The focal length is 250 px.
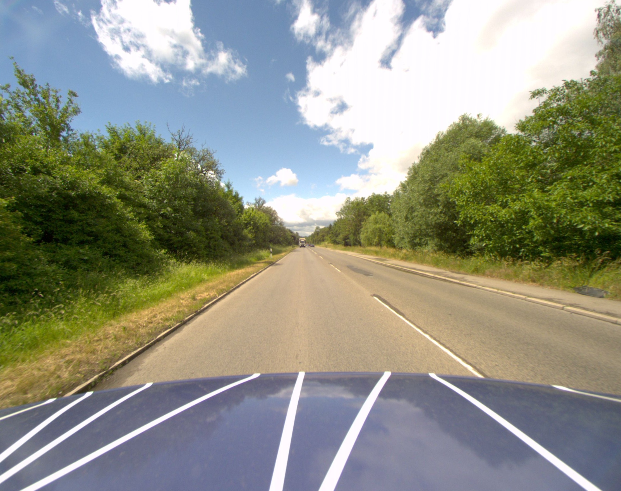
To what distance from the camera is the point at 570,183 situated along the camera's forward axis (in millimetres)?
9985

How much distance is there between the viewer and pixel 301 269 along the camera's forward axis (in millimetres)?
15122

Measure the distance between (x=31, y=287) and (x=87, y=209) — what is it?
440cm

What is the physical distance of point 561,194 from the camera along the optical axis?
10.3 metres

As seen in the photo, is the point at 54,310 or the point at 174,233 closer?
the point at 54,310

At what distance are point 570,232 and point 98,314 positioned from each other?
584 inches

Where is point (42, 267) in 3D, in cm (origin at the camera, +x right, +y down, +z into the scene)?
(-683, 55, 623)

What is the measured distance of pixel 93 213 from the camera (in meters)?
8.97

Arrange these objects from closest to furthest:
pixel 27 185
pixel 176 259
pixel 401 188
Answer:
pixel 27 185
pixel 176 259
pixel 401 188

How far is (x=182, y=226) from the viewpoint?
15716 mm

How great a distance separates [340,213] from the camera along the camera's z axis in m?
69.7

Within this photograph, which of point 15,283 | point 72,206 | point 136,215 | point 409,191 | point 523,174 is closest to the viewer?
point 15,283

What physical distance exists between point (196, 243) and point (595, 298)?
16.7 metres

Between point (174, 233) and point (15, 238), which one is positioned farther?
point (174, 233)

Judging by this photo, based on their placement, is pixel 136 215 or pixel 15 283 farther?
pixel 136 215

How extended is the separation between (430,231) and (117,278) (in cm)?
1812

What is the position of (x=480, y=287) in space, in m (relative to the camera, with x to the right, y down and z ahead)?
(6.32, 1.57, 9.71)

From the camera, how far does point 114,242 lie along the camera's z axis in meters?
9.22

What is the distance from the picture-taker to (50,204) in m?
7.71

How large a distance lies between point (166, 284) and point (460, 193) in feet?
49.7

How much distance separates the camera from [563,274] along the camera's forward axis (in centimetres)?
879

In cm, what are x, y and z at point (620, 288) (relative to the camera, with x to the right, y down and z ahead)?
(831, 115, 713)

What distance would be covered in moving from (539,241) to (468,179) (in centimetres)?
435
